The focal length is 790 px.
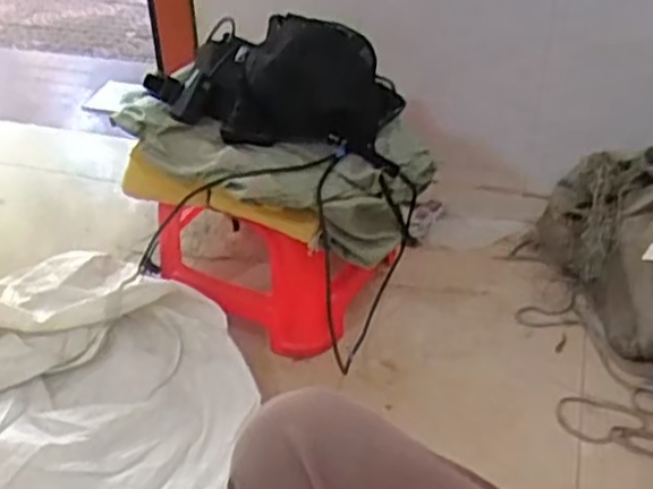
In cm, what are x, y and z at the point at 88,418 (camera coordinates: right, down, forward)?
(-30.1, 22.1, 99.6)

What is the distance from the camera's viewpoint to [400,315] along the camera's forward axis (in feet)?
3.927

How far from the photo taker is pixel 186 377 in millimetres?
1077

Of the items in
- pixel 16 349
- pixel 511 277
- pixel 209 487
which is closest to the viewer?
pixel 209 487

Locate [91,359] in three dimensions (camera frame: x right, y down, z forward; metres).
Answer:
(-0.329, 0.161, 1.096)

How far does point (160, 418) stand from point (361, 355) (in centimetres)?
29.8

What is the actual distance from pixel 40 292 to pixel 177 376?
26.2 centimetres

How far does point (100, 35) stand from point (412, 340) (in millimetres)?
1333

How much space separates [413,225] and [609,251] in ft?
1.045

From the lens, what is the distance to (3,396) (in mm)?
1030

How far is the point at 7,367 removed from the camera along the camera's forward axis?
105.3 cm

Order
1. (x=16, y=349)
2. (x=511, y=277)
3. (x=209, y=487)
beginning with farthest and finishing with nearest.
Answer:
(x=511, y=277) → (x=16, y=349) → (x=209, y=487)

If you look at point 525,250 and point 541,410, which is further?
point 525,250

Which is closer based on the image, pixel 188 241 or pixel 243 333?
pixel 243 333

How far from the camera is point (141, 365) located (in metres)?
1.093

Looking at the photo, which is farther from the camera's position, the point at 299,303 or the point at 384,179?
the point at 299,303

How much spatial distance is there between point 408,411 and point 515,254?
434 millimetres

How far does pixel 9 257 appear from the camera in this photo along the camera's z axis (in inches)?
54.55

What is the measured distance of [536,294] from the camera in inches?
50.86

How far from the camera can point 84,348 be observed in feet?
3.592

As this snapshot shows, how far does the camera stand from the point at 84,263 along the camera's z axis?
119.4 centimetres

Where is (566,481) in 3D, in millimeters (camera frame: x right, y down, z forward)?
(294, 291, 1008)

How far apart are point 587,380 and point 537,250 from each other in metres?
0.307
